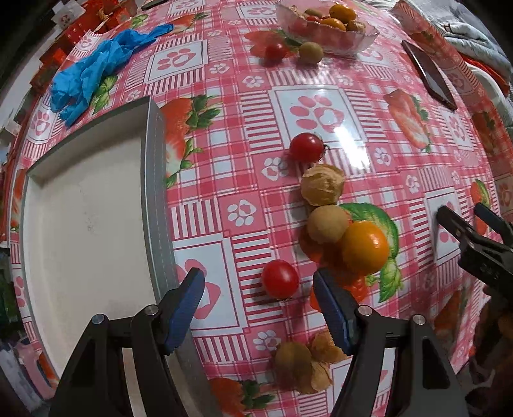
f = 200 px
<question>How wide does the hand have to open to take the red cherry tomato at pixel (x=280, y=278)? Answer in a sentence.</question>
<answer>Measured across, the red cherry tomato at pixel (x=280, y=278) comes to 23 mm.</answer>
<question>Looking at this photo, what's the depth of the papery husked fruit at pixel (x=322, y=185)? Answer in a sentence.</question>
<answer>The camera is separated from the papery husked fruit at pixel (x=322, y=185) by 115 mm.</answer>
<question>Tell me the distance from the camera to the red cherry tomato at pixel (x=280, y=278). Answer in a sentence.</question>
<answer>The red cherry tomato at pixel (x=280, y=278) has a depth from the camera of 113 mm.</answer>
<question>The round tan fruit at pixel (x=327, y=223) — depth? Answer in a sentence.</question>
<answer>The camera sees the round tan fruit at pixel (x=327, y=223) at a depth of 116 mm.</answer>
